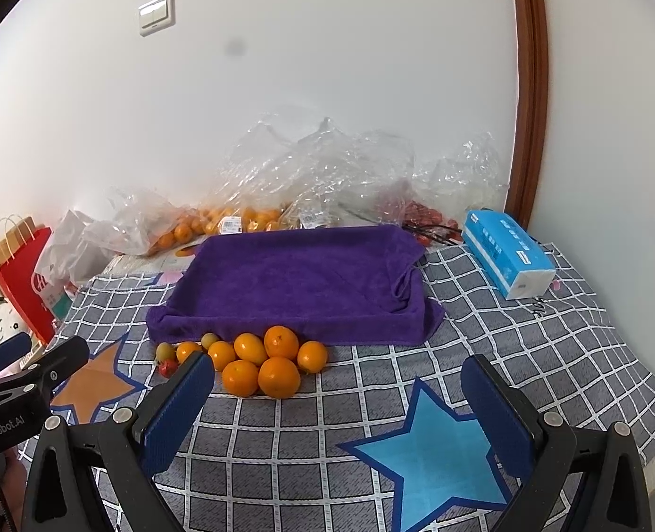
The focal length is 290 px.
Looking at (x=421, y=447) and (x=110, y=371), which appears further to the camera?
(x=110, y=371)

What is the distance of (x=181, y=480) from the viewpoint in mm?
189

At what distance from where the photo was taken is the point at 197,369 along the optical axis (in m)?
0.093

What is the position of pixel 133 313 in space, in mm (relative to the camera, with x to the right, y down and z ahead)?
(-315, 74, 390)

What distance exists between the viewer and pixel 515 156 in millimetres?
549

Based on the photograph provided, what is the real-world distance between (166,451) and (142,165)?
689 mm

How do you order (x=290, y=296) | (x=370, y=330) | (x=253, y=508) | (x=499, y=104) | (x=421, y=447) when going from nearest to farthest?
(x=253, y=508) < (x=421, y=447) < (x=370, y=330) < (x=290, y=296) < (x=499, y=104)

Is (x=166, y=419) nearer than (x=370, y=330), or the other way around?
(x=166, y=419)

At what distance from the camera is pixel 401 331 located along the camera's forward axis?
0.311 m

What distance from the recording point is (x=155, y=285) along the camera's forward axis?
44.3 cm

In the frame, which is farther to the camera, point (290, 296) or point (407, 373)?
point (290, 296)

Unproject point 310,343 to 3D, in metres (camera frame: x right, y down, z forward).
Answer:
(-0.018, 0.082, 0.301)

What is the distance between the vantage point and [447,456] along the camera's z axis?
20.1 centimetres

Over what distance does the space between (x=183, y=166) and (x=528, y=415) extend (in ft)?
2.252

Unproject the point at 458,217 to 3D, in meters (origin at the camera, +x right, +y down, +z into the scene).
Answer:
(0.253, -0.095, 0.518)

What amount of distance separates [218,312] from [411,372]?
263 millimetres

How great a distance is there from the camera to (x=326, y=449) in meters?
0.220

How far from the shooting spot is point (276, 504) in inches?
7.02

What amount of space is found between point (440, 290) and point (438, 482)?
0.263 metres

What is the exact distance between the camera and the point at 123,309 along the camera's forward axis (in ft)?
1.309

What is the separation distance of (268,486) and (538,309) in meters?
0.385

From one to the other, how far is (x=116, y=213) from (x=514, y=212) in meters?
0.861

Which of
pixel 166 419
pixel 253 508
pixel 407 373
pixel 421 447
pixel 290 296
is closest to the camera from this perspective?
pixel 166 419
